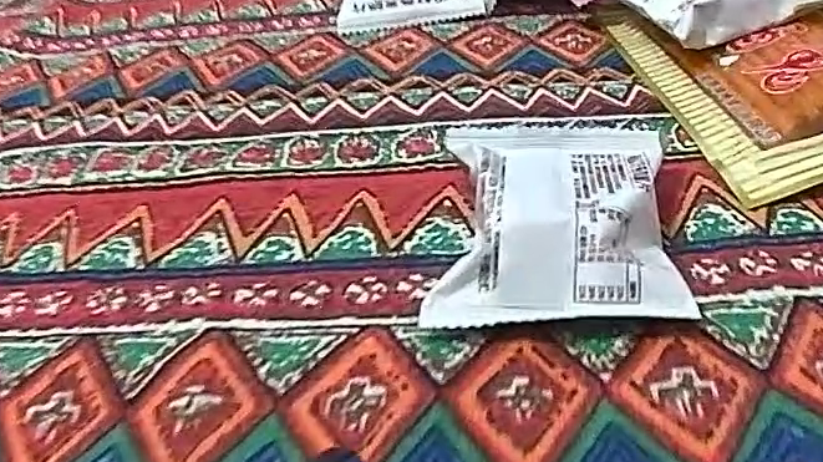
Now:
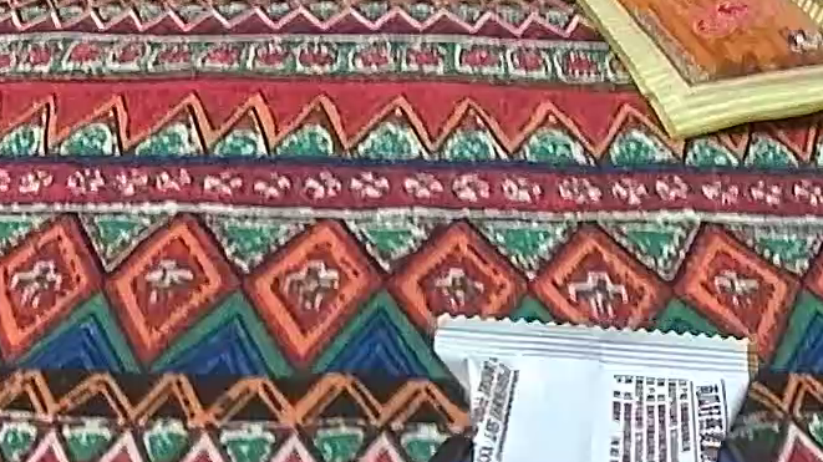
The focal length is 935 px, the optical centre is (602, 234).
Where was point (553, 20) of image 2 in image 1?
[611, 92]
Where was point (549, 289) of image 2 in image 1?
[628, 391]
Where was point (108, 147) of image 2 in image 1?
[132, 261]
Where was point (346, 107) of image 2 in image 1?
[390, 202]
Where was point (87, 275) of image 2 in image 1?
[107, 405]
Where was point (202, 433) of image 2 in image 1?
out of view
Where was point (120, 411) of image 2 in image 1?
out of view
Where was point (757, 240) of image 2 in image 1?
out of view
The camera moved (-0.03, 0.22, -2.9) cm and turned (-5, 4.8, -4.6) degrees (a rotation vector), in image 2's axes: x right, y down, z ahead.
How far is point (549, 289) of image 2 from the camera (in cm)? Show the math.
Same point in image 1: (628, 391)
Lens distortion: small
Corrected for the turn = (628, 391) rotated by (5, -4.8, 4.6) degrees = (540, 307)
Shift in y = 307 - 289 = 18 px
Pixels from centre = 307 - 234 = 73 px
Depth = (focal length * move down - pixels from centre * move ahead) / shift = (935 * 0.22 - 73 * (-2.9)) / 18 = (205.7 - (-211.7)) / 18 = 417.4 / 18 = 23.2 cm
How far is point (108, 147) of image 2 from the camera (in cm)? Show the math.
Same point in image 1: (132, 261)
Lens distortion: too large to triangulate
Depth by eye ~ 25.0 cm
